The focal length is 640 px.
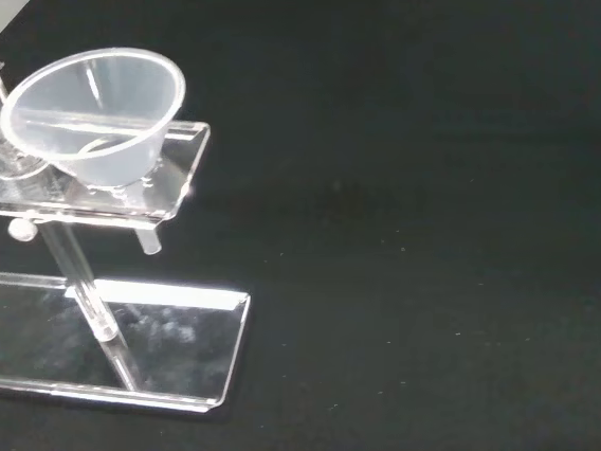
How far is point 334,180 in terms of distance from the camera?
579 millimetres

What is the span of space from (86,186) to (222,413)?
0.19 meters

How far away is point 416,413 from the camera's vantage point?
0.42 m

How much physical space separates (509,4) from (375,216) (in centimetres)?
38.5

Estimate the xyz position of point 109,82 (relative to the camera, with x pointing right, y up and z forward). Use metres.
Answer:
(-0.099, 0.075, 0.339)

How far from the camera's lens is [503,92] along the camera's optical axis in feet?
2.14

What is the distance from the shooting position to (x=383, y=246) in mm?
521

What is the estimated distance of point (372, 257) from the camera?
0.51m

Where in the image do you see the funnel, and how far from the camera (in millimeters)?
[96,110], 345 millimeters

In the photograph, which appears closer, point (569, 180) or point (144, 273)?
point (144, 273)

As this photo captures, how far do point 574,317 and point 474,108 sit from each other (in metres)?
0.25

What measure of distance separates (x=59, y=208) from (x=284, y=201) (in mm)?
268

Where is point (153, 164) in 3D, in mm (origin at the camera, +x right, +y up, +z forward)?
(-74, 31, 329)

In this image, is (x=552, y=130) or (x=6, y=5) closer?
(x=552, y=130)

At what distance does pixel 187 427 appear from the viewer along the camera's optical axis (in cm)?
42.3

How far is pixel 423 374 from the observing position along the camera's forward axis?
0.44 metres

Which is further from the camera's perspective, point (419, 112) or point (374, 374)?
point (419, 112)

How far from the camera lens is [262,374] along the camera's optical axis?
1.464 feet
